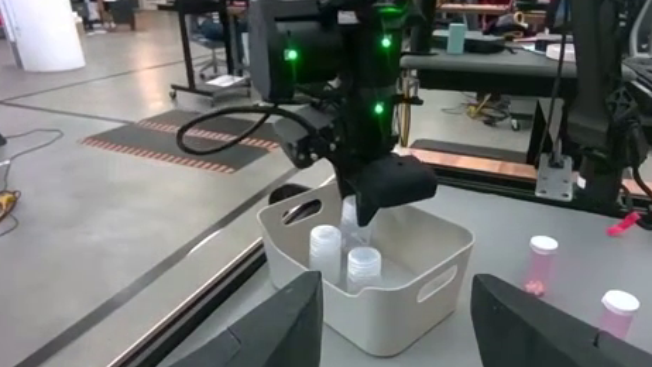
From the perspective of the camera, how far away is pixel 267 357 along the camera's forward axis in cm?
6.4

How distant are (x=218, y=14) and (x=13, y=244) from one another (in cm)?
265.1

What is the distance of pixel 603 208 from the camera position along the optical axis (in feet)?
1.999

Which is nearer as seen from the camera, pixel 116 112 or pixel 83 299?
pixel 83 299

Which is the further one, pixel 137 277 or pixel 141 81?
pixel 141 81

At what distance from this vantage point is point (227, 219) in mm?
2185

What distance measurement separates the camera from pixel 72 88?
4.442 meters

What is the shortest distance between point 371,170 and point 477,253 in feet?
0.710

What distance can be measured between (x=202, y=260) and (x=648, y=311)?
168.0 cm

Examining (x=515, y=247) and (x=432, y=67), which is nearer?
(x=515, y=247)

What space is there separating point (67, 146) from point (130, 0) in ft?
10.159

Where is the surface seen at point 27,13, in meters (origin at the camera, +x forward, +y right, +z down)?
(4.402, -2.690, -1.530)

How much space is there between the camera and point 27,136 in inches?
130.39

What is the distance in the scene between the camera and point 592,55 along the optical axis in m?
0.514

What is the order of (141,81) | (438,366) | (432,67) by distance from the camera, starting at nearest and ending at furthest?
1. (438,366)
2. (432,67)
3. (141,81)

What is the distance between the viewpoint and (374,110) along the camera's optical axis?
1.305 feet

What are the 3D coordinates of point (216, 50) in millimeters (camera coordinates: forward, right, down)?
(4582, -1046, -1282)

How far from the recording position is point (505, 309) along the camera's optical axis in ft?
0.270

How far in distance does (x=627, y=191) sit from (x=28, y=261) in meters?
2.119

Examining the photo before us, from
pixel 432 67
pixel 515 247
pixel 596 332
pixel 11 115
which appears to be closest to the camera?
pixel 596 332

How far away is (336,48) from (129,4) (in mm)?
5947

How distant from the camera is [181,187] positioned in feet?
8.302

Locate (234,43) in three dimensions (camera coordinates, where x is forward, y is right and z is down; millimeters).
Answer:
(4152, -789, -1225)
